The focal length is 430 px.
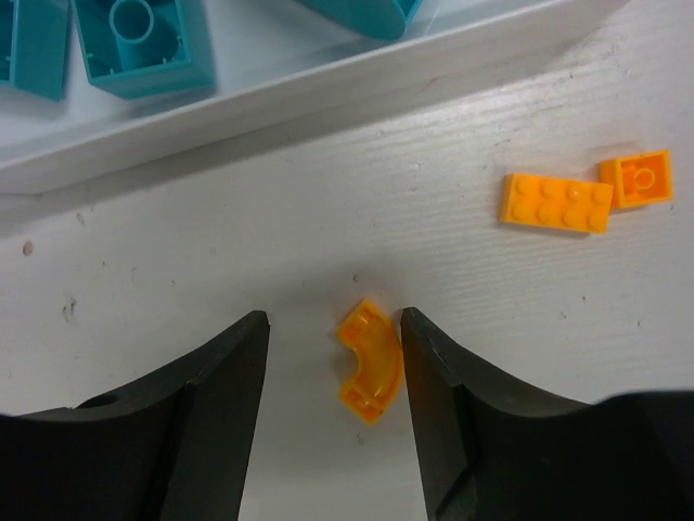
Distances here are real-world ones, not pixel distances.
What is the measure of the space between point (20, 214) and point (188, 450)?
0.13 m

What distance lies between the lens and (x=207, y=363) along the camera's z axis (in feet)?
0.32

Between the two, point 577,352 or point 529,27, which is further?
point 577,352

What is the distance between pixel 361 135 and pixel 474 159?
0.04 metres

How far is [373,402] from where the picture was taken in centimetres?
15.4

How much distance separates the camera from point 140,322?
0.16 metres

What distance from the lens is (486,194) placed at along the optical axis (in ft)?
0.47

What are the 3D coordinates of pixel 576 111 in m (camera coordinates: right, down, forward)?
(0.074, -0.050, 0.138)

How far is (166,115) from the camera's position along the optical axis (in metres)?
0.11

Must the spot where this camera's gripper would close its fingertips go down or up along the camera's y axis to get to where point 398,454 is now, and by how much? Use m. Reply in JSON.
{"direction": "down", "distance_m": 0.052}

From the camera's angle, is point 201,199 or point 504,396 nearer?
point 504,396

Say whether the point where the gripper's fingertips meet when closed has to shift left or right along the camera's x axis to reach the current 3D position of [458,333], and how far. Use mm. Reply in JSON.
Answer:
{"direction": "right", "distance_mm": 44}

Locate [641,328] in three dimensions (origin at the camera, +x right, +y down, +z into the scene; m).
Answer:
(0.101, 0.022, 0.146)

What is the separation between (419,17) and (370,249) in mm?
76

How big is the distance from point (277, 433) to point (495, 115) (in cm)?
13.7

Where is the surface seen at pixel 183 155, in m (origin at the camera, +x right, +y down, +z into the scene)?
(-0.058, -0.038, 0.149)

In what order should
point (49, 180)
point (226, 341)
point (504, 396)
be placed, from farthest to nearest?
point (49, 180) > point (226, 341) > point (504, 396)

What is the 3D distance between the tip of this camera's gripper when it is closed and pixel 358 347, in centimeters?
1.4

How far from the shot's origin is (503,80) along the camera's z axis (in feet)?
0.46

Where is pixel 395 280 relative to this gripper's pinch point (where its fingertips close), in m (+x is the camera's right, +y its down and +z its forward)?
(0.021, -0.013, 0.001)

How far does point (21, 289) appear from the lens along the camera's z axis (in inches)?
6.31

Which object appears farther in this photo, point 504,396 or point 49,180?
point 49,180

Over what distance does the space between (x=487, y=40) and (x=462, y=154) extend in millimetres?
36

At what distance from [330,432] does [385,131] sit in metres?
0.11

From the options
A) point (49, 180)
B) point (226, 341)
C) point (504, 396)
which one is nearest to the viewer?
point (504, 396)

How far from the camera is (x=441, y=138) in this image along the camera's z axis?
0.14 metres

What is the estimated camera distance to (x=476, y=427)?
2.38 inches
